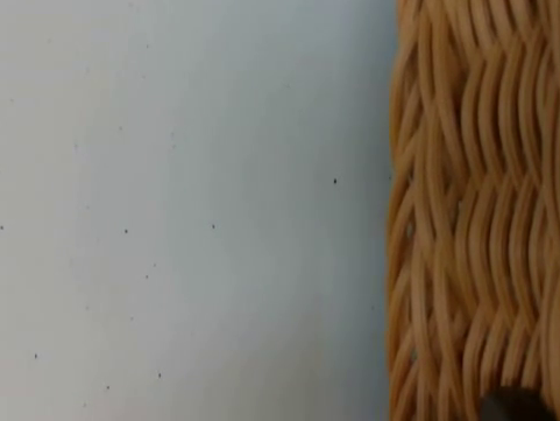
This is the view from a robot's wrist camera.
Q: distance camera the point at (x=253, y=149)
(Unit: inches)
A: ~7.6 inches
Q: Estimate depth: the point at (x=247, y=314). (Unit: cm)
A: ~19.5 centimeters
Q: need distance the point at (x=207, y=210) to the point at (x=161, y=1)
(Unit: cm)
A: ~5.3 centimeters
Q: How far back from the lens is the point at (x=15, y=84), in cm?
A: ~17.1 centimeters
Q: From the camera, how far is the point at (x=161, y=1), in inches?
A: ~7.1 inches
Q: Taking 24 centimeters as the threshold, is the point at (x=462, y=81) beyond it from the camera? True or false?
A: false
